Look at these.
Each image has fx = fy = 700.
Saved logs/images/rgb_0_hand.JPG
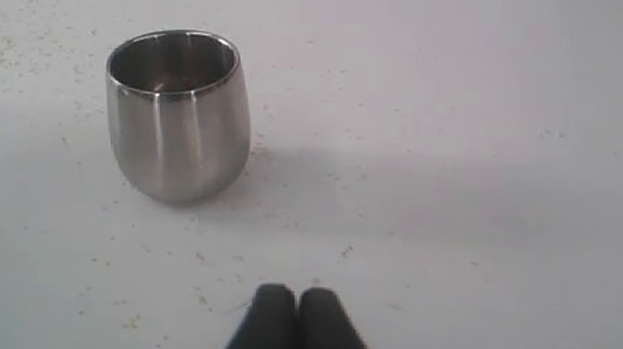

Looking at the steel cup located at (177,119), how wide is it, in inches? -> 2.9 in.
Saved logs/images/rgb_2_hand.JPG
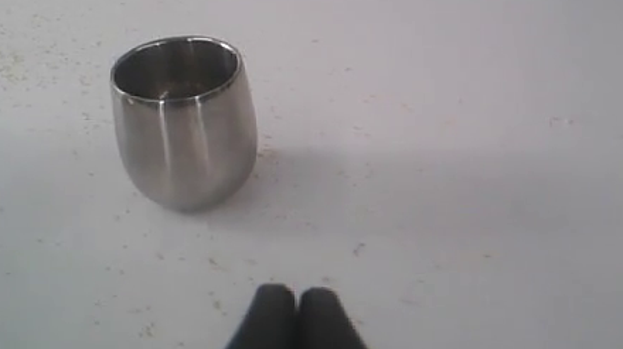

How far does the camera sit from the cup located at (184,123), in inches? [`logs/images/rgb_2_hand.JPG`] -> 13.9 in.
